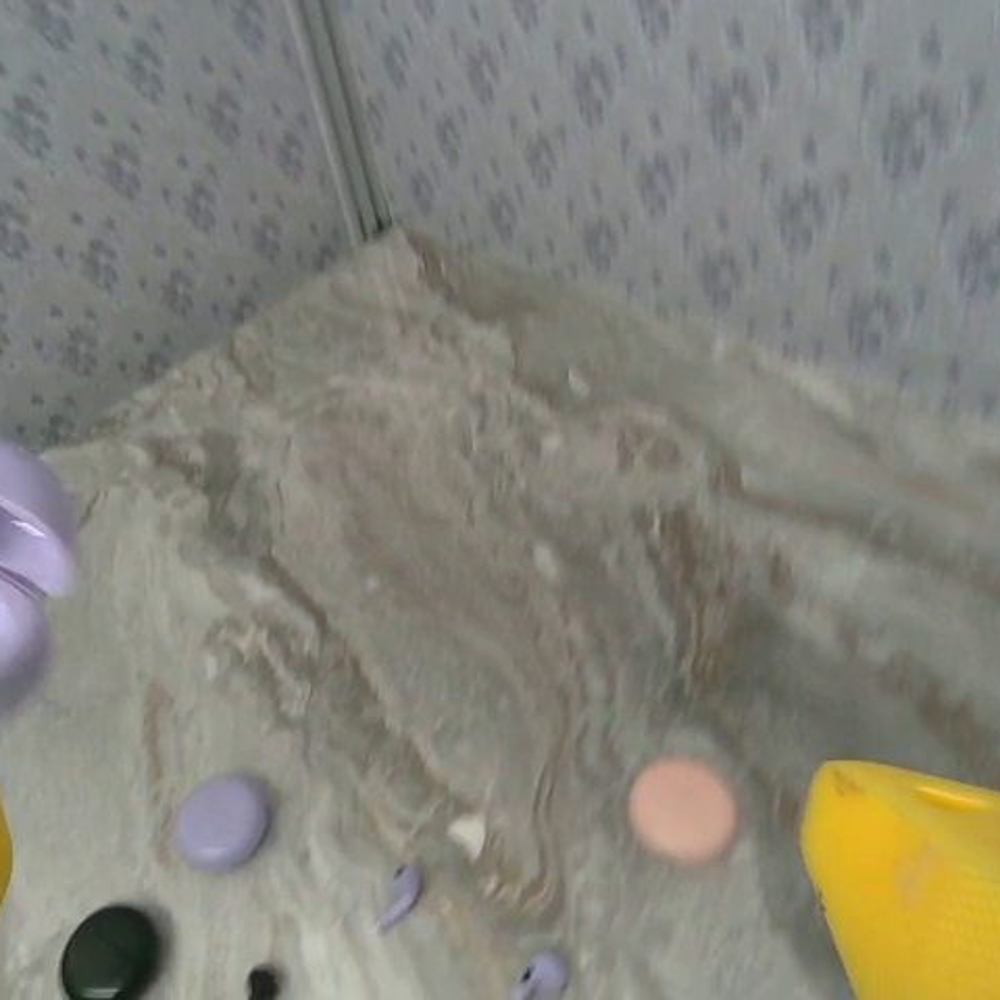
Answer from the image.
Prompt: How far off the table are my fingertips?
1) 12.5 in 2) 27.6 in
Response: 1

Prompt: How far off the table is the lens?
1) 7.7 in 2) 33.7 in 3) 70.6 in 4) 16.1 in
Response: 4

